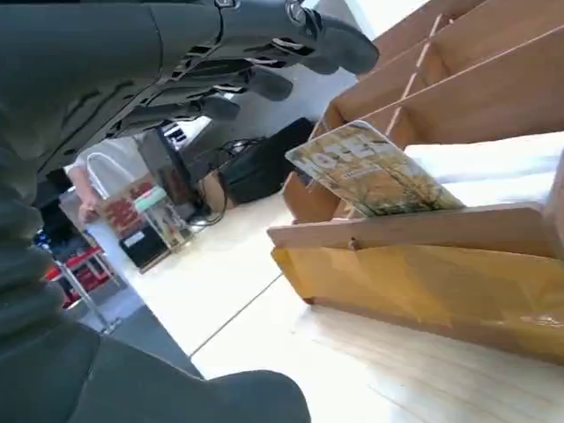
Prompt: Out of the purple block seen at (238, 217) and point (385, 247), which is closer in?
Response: no purple block in this image

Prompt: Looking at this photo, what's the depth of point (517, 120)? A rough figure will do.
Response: 7 in

